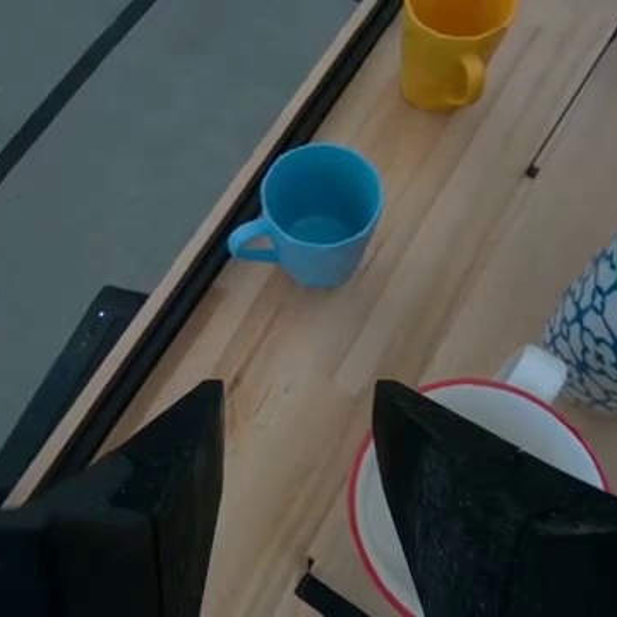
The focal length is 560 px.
<question>If my eyes are on the orange-yellow mug at (449, 74) and I'm where the camera is, should I glance right or left to spot the blue mug at (319, 185)?</question>
<answer>Left.</answer>
<question>Nudge the blue mug at (319, 185) a little rightward in the picture: are the orange-yellow mug at (449, 74) and the blue mug at (319, 185) then further apart or closer together?</question>
<answer>Closer together.</answer>
<question>If the camera's view of one object were obstructed by the other after lining them up, which would be doing the obstructing, the red-rimmed white mug at (503, 403) or the orange-yellow mug at (449, 74)?</question>
<answer>The red-rimmed white mug.</answer>
<question>Going from the bottom of the image toward the top, which do you get to later: the blue mug at (319, 185) or the orange-yellow mug at (449, 74)?</question>
<answer>The orange-yellow mug.</answer>
